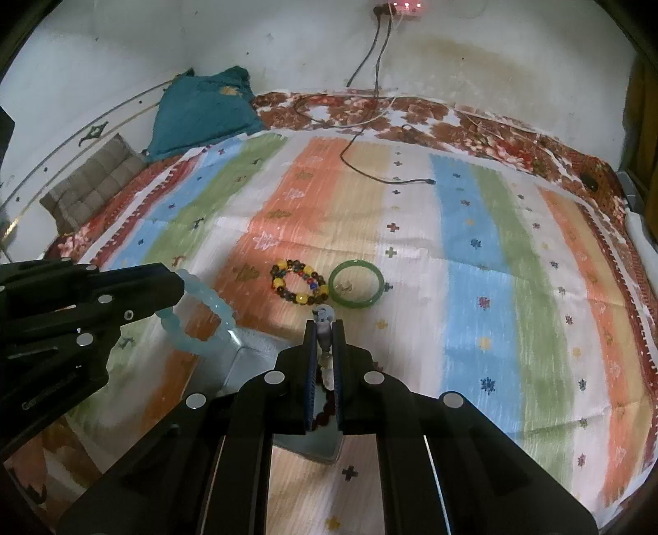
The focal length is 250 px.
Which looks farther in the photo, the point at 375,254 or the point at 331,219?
the point at 331,219

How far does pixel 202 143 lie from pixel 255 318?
0.65m

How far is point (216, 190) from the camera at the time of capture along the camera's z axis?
1.599ft

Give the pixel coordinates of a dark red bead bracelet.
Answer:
[327, 408]

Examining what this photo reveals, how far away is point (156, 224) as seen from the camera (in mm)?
428

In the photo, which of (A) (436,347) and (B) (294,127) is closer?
(A) (436,347)

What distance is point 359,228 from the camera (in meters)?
0.40

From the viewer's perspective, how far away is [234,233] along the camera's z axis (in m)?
0.39

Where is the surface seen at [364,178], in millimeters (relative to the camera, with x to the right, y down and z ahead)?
(75, -186, 490)

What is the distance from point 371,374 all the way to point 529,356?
0.31 m

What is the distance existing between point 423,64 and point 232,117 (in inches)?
27.93

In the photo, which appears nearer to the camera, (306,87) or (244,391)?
(244,391)

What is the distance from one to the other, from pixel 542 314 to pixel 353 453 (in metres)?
0.33

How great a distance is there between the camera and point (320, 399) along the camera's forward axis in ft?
0.72

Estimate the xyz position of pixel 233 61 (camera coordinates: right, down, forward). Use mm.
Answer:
(-423, -928, 782)

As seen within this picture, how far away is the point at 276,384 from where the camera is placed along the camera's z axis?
2.94 inches

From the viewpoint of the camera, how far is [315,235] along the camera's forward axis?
389 millimetres

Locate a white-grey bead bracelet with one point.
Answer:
(324, 334)

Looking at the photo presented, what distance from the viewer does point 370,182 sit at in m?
0.48

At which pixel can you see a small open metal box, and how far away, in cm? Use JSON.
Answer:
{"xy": [255, 358], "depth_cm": 25.4}
